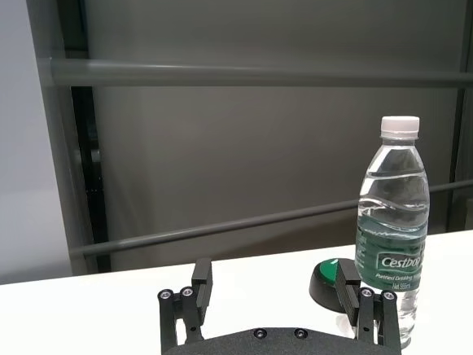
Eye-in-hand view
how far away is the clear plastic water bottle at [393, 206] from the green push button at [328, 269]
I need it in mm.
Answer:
148 millimeters
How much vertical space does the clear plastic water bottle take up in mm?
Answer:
217 millimeters
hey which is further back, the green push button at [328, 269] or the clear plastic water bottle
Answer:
the green push button
